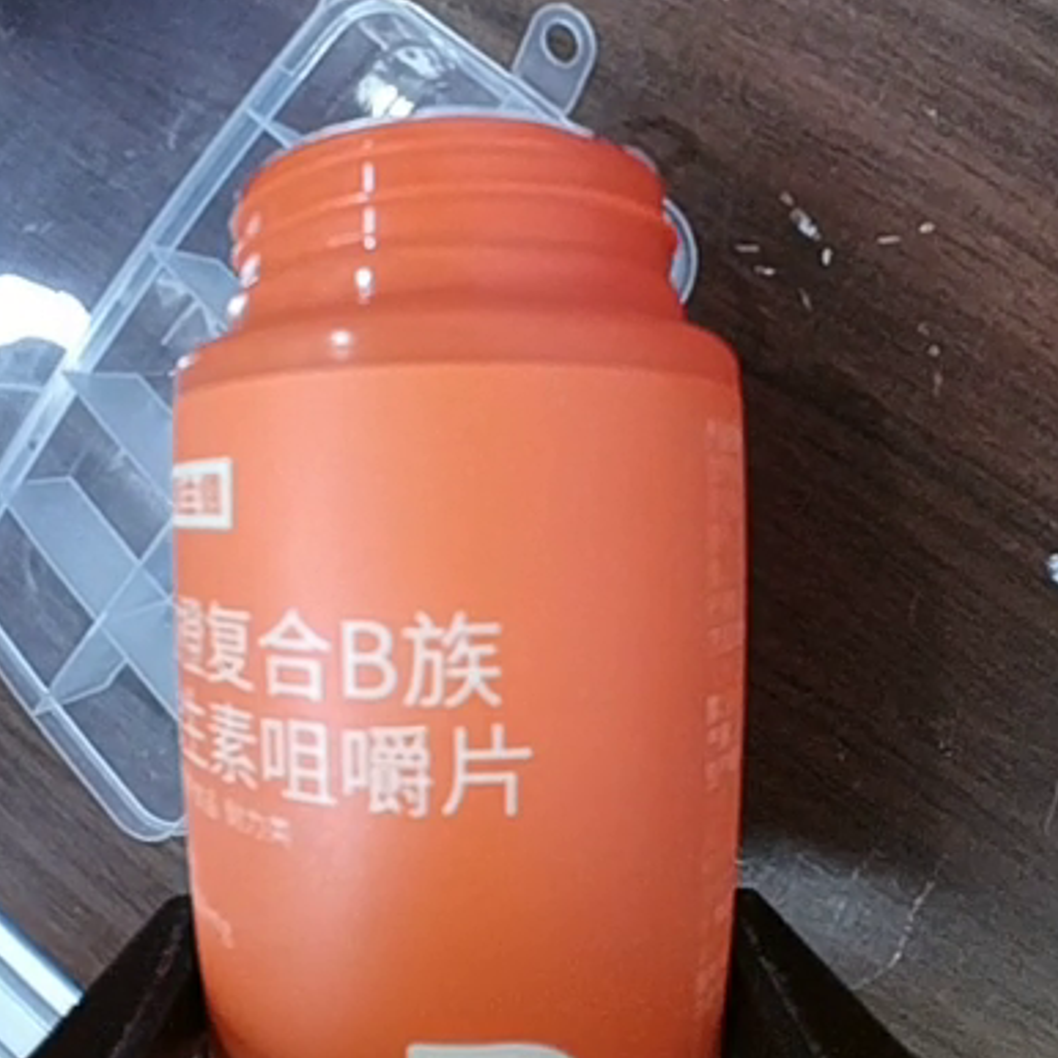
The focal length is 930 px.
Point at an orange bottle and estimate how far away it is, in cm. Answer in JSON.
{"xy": [464, 513], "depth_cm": 6.0}
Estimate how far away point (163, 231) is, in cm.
15.2
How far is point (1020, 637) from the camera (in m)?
0.111
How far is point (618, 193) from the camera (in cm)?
7.1
